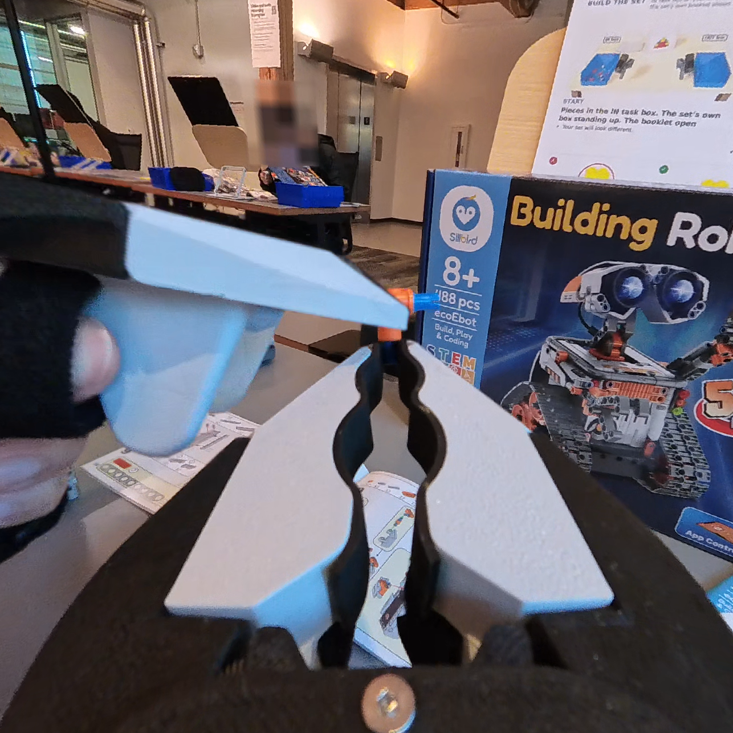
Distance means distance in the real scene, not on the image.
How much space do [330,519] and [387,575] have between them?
215 millimetres

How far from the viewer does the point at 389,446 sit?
0.40 meters

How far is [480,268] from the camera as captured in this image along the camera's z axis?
0.34m

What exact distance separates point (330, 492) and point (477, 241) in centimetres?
28.5

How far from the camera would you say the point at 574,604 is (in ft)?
0.20

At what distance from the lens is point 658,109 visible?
14.14 inches

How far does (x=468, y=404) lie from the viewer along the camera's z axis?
0.10 metres

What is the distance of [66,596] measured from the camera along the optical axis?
0.26 meters

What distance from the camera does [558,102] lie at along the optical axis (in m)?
0.39

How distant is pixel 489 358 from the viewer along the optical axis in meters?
0.35

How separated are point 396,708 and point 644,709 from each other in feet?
0.09

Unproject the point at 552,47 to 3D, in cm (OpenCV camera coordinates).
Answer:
(16.3, -27.4, 39.9)

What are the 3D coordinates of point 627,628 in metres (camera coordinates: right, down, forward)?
(0.035, 0.035, 0.057)

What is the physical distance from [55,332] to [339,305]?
0.206ft

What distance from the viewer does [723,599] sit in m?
0.25

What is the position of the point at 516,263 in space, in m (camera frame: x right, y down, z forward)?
(0.105, -0.070, 0.315)

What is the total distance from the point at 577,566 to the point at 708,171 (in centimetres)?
40.6
